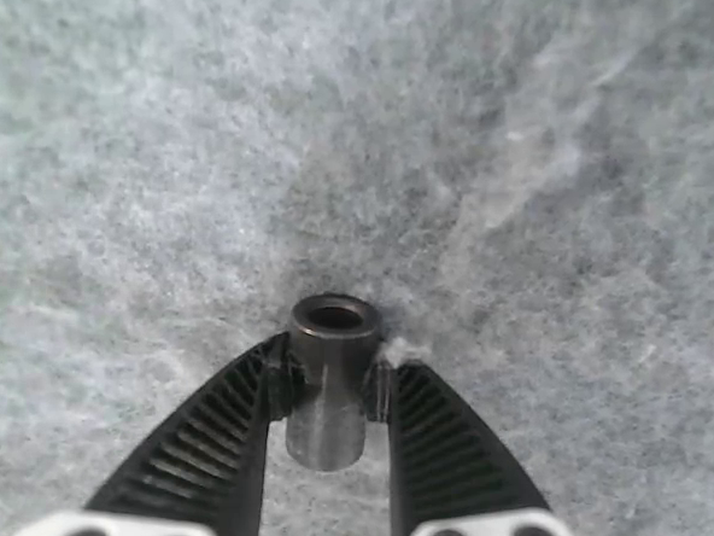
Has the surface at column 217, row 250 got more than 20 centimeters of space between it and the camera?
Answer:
No
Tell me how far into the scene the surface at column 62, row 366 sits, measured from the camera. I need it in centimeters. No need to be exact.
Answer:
Close to 13 centimeters.
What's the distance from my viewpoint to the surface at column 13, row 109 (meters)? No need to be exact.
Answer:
Estimated at 0.10 meters.
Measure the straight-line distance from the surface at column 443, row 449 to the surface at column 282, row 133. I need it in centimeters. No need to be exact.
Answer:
I get 6 centimeters.
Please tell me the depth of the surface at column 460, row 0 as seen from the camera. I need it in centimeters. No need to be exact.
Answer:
The camera is 9 centimeters from the surface at column 460, row 0.
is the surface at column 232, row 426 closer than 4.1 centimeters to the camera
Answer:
No
